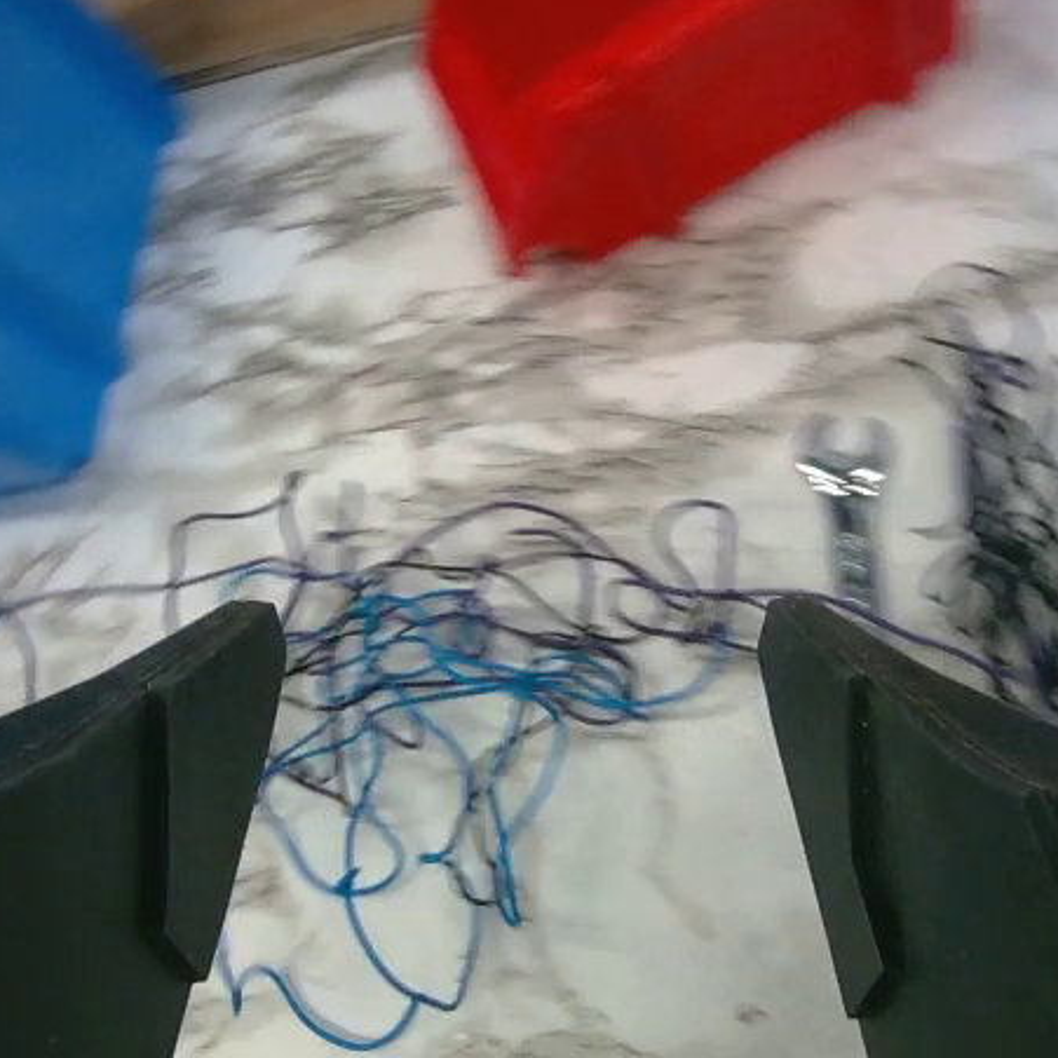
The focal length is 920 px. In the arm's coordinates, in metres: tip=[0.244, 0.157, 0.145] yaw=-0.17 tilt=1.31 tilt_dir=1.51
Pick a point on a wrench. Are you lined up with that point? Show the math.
Wrench: at (850, 482)
Going straight down, the gripper lands at: (710, 744)
Offset right in the image ≈ 0.048 m
Offset up in the image ≈ 0.072 m
Image right, in the arm's axes = (cos(yaw), sin(yaw)) = (cos(-0.17), sin(-0.17)) = (0.986, -0.169)
Image up, in the arm's axes = (-sin(yaw), cos(yaw)) = (0.169, 0.986)
Move = offset right × image right + offset up × image up = 0.048 × (0.986, -0.169) + 0.072 × (0.169, 0.986) = (0.059, 0.063) m
Goal = tip + move = (0.244, 0.157) + (0.059, 0.063) = (0.303, 0.220) m
Distance to move = √(0.059² + 0.063²) = 0.086 m
Lined up (within 0.02 m)? 0.086 ≥ 0.02, so no
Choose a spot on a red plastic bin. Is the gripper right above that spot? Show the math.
Red plastic bin: at (622, 71)
Going straight down, the gripper lands at: (710, 744)
Offset right in the image ≈ 0.008 m (as if seen from straight overhead; perspective puts the point's pixel left of the landing spot)
Offset up in the image ≈ 0.171 m
Image right, in the arm's axes = (cos(yaw), sin(yaw)) = (cos(-0.17), sin(-0.17)) = (0.986, -0.169)
Image up, in the arm's axes = (-sin(yaw), cos(yaw)) = (0.169, 0.986)
Move = offset right × image right + offset up × image up = 0.008 × (0.986, -0.169) + 0.171 × (0.169, 0.986) = (0.037, 0.167) m
Goal = tip + move = (0.244, 0.157) + (0.037, 0.167) = (0.281, 0.324) m
Distance to move = √(0.037² + 0.167²) = 0.171 m
Lined up (within 0.02 m)? 0.171 ≥ 0.02, so no
